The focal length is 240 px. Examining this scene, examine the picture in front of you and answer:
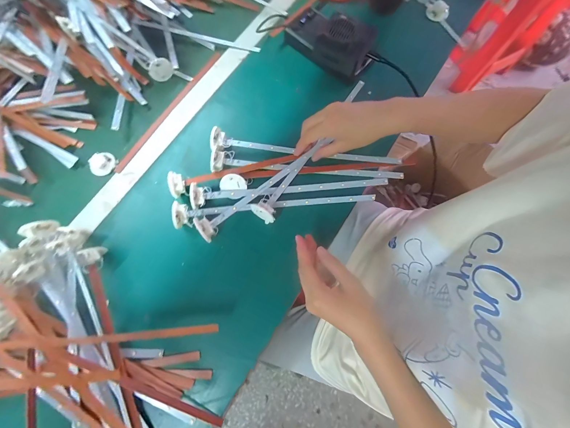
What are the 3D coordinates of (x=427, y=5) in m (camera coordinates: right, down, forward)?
(0.264, -0.385, 0.452)

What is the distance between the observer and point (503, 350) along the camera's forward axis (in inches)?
7.74

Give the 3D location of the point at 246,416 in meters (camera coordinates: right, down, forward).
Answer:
(-0.146, 0.768, 0.928)

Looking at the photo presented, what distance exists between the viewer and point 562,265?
0.18 meters

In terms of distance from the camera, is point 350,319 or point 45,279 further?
point 45,279

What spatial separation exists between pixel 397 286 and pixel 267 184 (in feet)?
0.82

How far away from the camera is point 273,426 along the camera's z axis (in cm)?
90.9

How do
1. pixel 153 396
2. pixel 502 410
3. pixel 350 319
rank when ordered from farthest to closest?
1. pixel 153 396
2. pixel 350 319
3. pixel 502 410

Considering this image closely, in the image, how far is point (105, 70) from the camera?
0.41 metres

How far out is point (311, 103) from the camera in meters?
0.43

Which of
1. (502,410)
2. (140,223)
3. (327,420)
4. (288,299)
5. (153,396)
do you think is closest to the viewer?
(502,410)

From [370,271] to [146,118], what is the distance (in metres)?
0.47

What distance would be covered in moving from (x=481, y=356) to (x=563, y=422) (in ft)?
0.17

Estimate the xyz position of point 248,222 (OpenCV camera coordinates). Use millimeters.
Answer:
(-61, 14, 411)

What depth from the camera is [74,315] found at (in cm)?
30.8

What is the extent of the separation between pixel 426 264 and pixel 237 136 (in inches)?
13.93

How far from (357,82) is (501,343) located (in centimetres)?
40.1

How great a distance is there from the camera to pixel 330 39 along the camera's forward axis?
35.7 centimetres

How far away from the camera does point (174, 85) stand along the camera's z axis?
0.44 meters

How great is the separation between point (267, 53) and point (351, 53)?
0.16 meters

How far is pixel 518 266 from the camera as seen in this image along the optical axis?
210mm

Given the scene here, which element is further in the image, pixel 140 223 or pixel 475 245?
pixel 140 223

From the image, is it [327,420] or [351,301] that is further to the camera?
[327,420]
